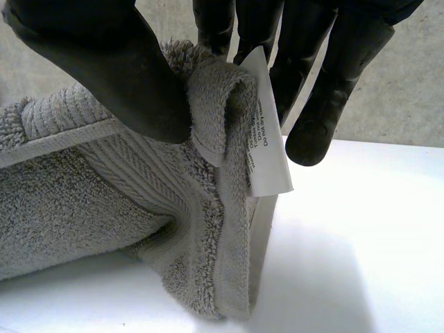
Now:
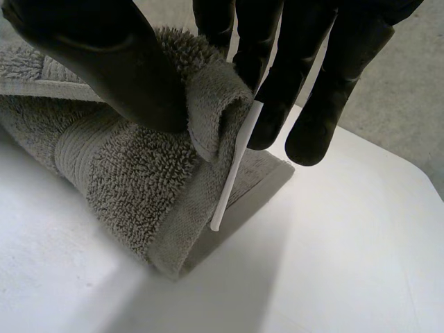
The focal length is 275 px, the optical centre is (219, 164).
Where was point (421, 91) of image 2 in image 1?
[430, 77]
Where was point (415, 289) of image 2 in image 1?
out of view
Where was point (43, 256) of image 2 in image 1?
out of view
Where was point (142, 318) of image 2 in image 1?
out of view
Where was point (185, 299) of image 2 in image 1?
out of view
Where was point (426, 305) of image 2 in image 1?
out of view
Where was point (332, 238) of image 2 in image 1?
out of view
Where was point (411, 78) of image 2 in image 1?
[413, 69]
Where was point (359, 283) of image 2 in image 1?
out of view
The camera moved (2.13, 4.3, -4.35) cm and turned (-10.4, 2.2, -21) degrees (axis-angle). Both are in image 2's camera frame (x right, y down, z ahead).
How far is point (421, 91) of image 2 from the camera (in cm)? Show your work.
In image 1: (430, 77)
Lens distortion: small
Without the rotation = (430, 77) rotated by (10.4, -2.2, 21) degrees = (450, 107)
Shift in x = 450 − 421 = 29 px
Pixels from centre = 450 − 219 = 231 px
Depth = (focal length × move right − pixels from centre × move ahead) ÷ shift = (275 × 2.13 − 231 × (-4.35)) ÷ 29 = (585.75 − (-1004.85)) ÷ 29 = 1590.6 ÷ 29 = 54.8 cm
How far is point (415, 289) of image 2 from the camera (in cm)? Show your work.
In image 1: out of view, so can't triangulate
Depth by eye ≈ 25.3 cm
